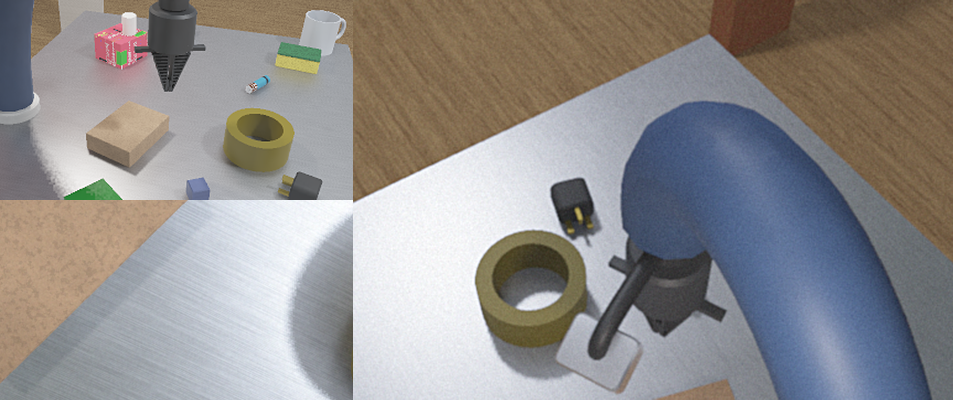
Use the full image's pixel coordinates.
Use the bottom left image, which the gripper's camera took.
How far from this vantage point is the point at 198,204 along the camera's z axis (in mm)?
236

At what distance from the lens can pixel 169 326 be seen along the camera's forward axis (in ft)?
0.839

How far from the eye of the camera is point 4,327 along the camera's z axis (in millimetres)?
219

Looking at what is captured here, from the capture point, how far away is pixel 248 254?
0.245 m

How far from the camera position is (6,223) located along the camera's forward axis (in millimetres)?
204
